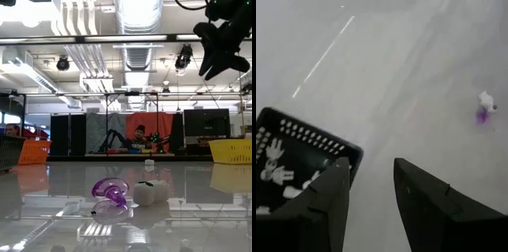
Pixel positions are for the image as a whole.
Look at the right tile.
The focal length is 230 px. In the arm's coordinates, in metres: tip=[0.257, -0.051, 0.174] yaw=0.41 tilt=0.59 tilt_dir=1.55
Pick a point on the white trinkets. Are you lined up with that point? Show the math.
White trinkets: pixel (277, 171)
Spot straight below the gripper: (320, 169)
Offset right in the picture: about -0.050 m
Offset up in the picture: about -0.003 m
Picture right, in the arm's axes = (cos(yaw), sin(yaw)) = (cos(0.41), sin(0.41)) = (0.917, 0.399)
Picture up, in the arm's axes = (-sin(yaw), cos(yaw)) = (-0.399, 0.917)
Move = offset right * picture right + offset up * picture up = -0.050 * (0.917, 0.399) + (-0.003) * (-0.399, 0.917) = (-0.045, -0.023) m
Target = tip + move = (0.257, -0.051) + (-0.045, -0.023) = (0.212, -0.074) m
Length of the move = sqrt((-0.045)^2 + (-0.023)^2) = 0.051 m
Lined up (within 0.02 m)? 0.051 >= 0.02, so no
